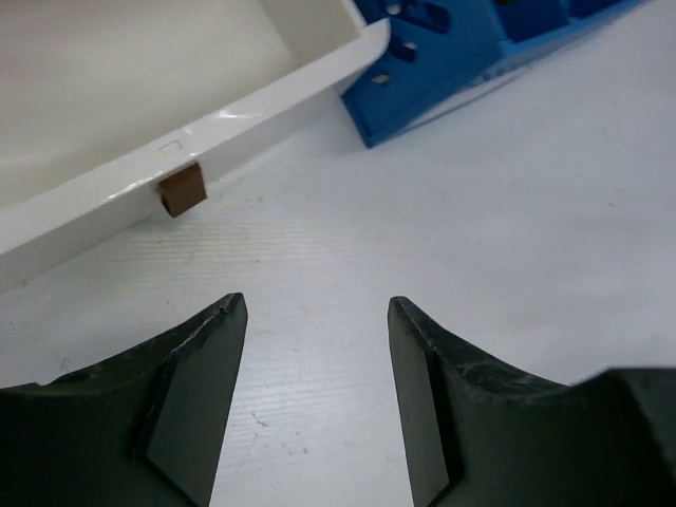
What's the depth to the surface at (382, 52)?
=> approximately 22.6 cm
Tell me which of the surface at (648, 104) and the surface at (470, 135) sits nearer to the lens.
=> the surface at (470, 135)
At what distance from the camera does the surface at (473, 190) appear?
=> approximately 34.0 cm
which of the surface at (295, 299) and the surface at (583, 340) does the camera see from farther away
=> the surface at (583, 340)
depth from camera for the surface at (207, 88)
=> approximately 26.0 cm
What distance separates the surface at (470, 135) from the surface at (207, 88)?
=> approximately 21.3 cm
